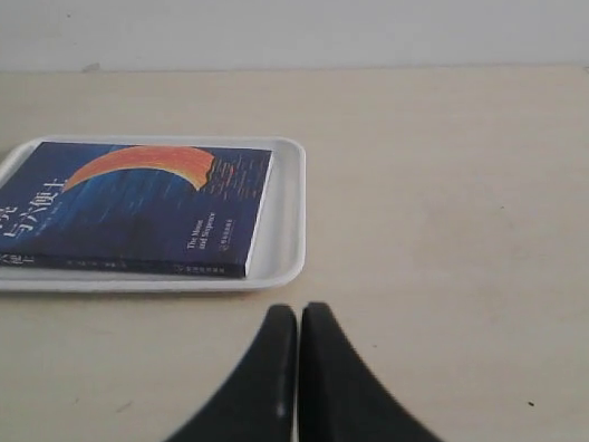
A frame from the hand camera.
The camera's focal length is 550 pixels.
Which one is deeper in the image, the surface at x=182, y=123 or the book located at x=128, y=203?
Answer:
surface at x=182, y=123
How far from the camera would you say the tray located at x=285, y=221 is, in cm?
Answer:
42.6
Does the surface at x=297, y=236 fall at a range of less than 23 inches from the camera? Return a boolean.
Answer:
true
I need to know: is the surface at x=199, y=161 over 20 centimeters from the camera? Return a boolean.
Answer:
true
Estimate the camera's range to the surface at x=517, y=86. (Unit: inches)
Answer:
24.6
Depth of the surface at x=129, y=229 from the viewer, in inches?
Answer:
15.9
